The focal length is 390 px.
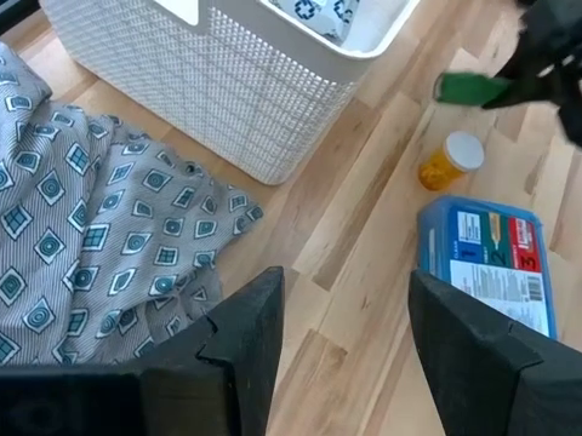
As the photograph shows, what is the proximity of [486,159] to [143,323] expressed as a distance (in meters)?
0.45

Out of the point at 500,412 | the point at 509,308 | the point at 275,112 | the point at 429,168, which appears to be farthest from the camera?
the point at 429,168

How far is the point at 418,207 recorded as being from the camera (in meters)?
0.44

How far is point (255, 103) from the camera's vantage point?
0.954 ft

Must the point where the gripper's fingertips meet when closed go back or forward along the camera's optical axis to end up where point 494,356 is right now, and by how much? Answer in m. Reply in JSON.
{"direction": "back", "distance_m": 0.046}

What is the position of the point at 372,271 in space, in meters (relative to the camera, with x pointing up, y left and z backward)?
(-0.056, -0.086, -0.404)

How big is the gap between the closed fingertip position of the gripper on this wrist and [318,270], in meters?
0.28

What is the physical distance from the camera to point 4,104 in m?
0.27

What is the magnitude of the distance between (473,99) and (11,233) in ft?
1.47

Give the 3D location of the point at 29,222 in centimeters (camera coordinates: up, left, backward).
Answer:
(-0.3, 16.7, -26.2)

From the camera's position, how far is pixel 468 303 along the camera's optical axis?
0.08 m

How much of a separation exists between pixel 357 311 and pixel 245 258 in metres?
0.12

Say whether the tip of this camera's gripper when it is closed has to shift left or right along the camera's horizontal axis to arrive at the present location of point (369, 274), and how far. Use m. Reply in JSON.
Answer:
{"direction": "right", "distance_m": 0.064}

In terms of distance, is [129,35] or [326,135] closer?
[129,35]

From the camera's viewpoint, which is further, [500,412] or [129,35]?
[129,35]

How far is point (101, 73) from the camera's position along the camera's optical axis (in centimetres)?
39.4

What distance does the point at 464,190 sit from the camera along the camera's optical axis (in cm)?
46.8

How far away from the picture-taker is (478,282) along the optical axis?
0.38m

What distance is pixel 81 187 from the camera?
0.28m

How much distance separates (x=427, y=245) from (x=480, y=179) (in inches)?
5.68

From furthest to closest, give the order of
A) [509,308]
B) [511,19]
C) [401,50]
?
[511,19]
[401,50]
[509,308]

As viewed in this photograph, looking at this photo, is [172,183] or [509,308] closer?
[172,183]

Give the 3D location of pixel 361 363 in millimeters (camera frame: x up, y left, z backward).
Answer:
(-139, -68, -368)

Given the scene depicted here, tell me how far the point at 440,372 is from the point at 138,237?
0.25 metres

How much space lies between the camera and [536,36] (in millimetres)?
333

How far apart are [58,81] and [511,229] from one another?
19.25 inches

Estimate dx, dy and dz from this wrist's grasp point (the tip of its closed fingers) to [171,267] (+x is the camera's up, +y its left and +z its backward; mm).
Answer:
(-16, 105, -188)
